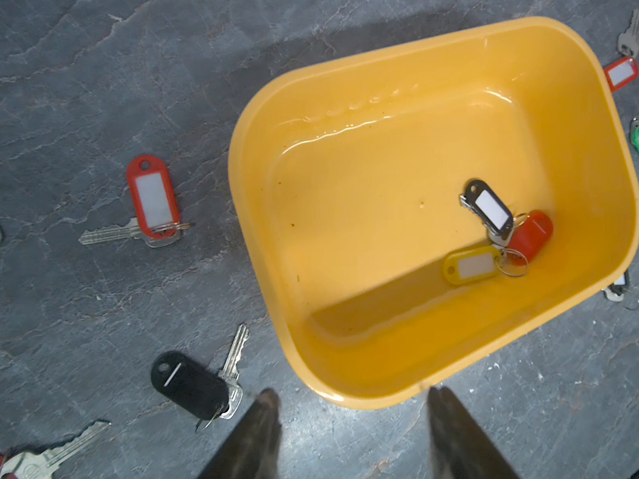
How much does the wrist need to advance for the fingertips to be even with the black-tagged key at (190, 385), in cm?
6.7 cm
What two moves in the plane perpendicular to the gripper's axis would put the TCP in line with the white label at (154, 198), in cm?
left: 12.1 cm and up: 1.0 cm
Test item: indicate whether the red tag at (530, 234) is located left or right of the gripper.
right
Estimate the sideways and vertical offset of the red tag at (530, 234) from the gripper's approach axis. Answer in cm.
right: 14.0 cm and down: 3.8 cm
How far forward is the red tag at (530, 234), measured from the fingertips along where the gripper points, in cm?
16.2 cm
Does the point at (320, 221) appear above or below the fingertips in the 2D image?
above
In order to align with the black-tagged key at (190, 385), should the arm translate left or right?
left
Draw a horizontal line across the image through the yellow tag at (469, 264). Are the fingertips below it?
yes
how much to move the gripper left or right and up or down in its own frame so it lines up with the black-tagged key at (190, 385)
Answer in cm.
left: 9.8 cm and down: 8.1 cm
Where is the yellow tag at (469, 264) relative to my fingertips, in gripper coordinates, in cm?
right: 8.7 cm, down: 5.0 cm and forward: 14.0 cm
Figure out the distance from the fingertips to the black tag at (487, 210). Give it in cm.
19.4 cm
